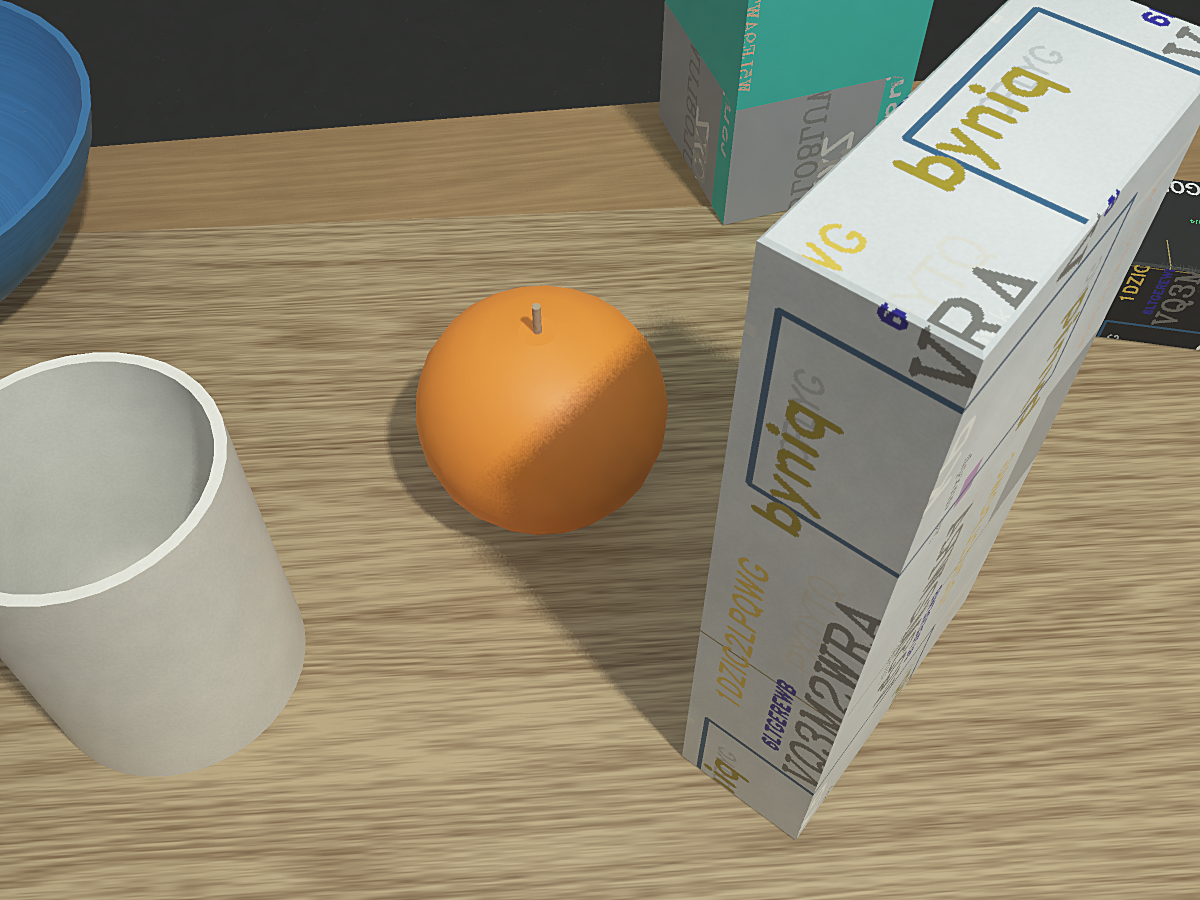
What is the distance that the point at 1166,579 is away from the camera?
37.3 centimetres

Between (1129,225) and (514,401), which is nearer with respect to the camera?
(1129,225)

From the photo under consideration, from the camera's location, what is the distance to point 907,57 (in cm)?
43.2

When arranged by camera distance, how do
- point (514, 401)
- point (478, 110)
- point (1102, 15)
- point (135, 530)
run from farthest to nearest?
1. point (478, 110)
2. point (135, 530)
3. point (514, 401)
4. point (1102, 15)

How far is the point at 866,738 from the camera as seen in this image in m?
0.337

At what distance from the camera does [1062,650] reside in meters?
0.358

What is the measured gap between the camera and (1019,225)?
0.181 m

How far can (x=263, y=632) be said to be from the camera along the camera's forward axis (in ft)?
1.045

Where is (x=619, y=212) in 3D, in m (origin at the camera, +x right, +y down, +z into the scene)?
(0.008, -0.094, 0.473)

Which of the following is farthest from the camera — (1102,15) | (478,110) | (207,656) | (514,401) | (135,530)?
(478,110)

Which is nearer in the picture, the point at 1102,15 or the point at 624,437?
the point at 1102,15

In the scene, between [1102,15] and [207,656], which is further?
[207,656]

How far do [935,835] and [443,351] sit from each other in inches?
7.57

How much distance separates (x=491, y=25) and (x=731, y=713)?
1.883 metres

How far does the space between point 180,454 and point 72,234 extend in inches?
7.27

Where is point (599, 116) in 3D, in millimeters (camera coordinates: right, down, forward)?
(0, -143, 512)

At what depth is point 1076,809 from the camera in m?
0.328

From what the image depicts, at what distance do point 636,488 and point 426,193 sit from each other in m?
0.187

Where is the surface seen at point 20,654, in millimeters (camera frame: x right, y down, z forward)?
(-135, 48, 278)

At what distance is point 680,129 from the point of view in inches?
19.17

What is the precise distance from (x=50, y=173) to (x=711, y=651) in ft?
1.093

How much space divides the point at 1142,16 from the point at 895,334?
9.1 cm

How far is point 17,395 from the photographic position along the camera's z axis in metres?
0.298
